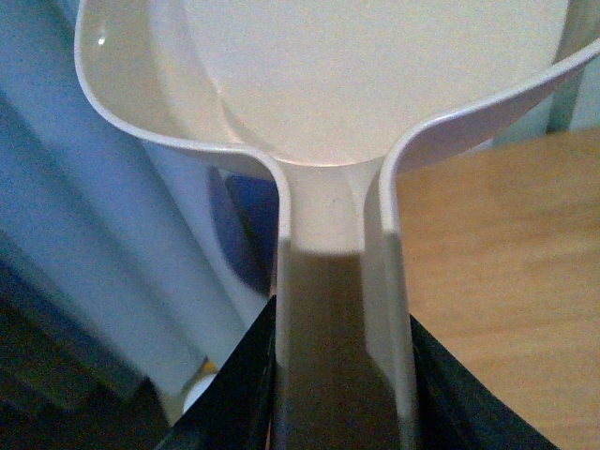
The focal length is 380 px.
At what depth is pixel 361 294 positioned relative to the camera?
9.8 cm

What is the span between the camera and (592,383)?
1.007 feet

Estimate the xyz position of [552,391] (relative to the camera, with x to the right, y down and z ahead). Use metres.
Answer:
(0.212, 0.135, 0.311)

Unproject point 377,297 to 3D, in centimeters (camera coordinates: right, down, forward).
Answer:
(1.8, 1.5, 8.5)

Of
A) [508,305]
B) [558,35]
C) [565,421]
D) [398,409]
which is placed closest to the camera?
[398,409]

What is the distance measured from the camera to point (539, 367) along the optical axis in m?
0.33

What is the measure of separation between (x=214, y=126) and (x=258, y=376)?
0.14 meters

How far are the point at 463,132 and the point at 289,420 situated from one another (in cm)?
8.2

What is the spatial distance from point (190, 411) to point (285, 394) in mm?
18

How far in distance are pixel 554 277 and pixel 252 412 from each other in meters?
0.44

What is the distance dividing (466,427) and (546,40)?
15.5cm

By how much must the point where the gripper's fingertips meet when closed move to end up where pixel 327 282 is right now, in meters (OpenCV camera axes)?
(-0.001, -0.007, 0.000)

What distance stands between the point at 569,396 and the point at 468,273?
16.0 centimetres

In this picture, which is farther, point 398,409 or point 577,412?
point 577,412

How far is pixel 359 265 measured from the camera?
4.02 inches

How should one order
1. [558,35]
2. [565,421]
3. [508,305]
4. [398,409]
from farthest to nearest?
[508,305]
[565,421]
[558,35]
[398,409]

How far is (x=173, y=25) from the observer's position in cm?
19.5

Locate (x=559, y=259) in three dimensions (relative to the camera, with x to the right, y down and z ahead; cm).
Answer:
(29.1, 3.2, 41.5)

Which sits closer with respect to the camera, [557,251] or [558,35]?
[558,35]

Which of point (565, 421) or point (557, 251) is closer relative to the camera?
point (565, 421)

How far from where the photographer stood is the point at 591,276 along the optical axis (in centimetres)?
38.5

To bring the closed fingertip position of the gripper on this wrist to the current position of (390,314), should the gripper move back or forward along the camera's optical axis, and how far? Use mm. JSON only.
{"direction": "back", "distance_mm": 25}

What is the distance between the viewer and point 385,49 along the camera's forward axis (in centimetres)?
16.8

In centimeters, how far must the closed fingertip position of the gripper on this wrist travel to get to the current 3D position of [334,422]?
2.8

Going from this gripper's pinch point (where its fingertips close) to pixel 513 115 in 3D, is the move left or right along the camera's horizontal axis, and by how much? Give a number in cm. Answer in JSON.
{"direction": "right", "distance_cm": 4.8}

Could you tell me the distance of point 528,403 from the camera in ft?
1.01

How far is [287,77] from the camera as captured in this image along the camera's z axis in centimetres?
18.0
